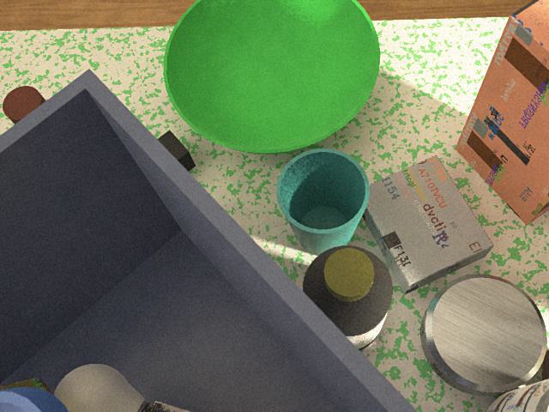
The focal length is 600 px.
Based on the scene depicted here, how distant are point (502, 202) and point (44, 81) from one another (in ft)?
1.451

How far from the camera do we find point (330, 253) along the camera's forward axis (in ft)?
1.293

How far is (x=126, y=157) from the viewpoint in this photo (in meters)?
0.381

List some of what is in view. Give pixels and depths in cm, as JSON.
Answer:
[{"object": "bowl", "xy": [271, 70], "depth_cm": 56.4}, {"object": "can", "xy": [483, 335], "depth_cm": 42.6}, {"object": "bottle", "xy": [351, 291], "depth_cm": 35.4}, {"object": "box", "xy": [424, 225], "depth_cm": 46.5}]

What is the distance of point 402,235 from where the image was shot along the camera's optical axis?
46.4 centimetres

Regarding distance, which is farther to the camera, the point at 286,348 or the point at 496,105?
the point at 286,348

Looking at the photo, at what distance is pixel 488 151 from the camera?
473 millimetres

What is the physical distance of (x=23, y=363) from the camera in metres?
0.479

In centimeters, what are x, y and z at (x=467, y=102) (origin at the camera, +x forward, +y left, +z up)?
(53.7, -17.4, 9.3)

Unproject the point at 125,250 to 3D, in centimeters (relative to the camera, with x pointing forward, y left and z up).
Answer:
(46.6, 11.6, -3.4)

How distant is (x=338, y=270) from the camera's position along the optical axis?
359 mm

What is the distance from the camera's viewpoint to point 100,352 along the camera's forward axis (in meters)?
0.478

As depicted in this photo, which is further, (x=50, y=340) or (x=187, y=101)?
(x=187, y=101)

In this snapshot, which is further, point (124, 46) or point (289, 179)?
point (124, 46)

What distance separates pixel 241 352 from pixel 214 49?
28.1 cm

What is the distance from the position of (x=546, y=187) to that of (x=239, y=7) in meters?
0.317

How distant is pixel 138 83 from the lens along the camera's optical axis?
576 millimetres

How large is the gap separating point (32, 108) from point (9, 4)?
1.610 metres
